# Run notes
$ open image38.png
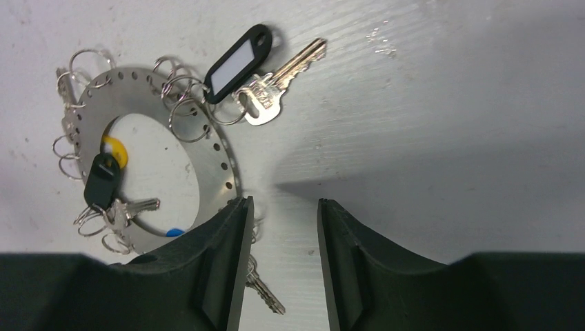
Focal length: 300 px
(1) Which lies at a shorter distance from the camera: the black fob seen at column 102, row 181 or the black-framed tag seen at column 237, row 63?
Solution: The black-framed tag
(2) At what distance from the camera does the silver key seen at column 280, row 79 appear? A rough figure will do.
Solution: 141 millimeters
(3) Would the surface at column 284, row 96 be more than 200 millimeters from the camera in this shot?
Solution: Nope
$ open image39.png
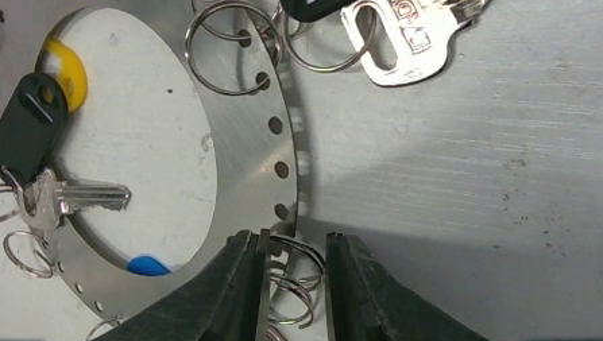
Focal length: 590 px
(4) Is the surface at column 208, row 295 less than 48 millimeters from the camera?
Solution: Nope
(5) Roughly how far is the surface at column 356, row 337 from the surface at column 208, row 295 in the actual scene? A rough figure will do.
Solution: 26 millimeters
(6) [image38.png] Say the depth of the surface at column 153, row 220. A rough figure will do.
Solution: 215 millimeters
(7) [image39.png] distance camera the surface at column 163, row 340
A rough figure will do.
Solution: 79 millimeters
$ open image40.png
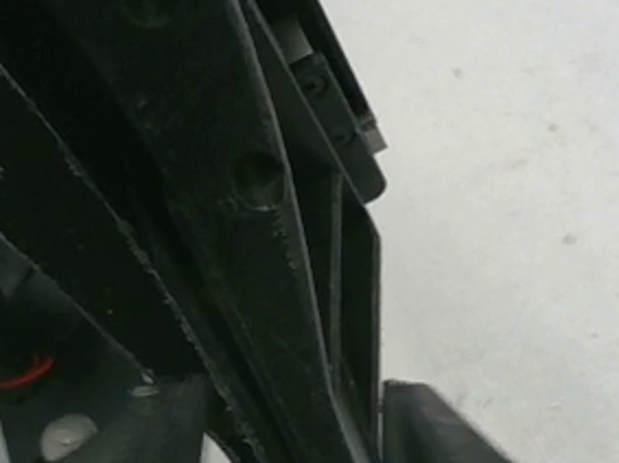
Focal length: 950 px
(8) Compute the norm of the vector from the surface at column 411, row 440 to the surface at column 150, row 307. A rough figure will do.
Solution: 52 millimeters
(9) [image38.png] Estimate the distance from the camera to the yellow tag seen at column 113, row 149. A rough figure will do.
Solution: 204 millimeters
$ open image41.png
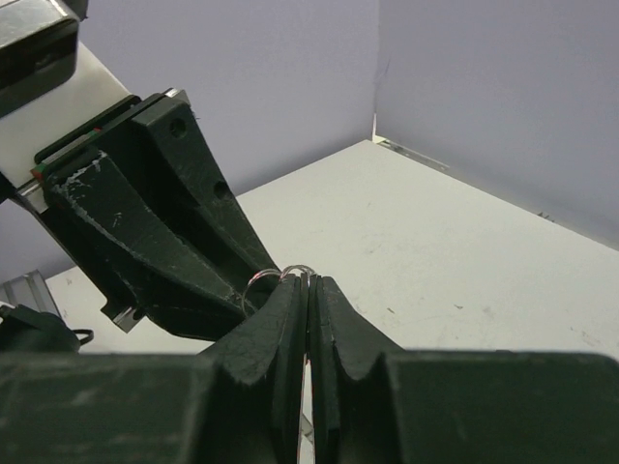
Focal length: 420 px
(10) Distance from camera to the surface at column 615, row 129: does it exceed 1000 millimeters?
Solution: Nope
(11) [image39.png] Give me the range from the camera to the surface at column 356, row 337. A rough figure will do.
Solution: 98 millimeters
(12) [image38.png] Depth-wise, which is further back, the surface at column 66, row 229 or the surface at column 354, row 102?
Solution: The surface at column 66, row 229
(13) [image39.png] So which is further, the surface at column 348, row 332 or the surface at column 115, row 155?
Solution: The surface at column 115, row 155
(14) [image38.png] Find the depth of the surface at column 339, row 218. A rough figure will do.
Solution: 107 millimeters
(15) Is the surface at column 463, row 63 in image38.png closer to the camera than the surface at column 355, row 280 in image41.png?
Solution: Yep
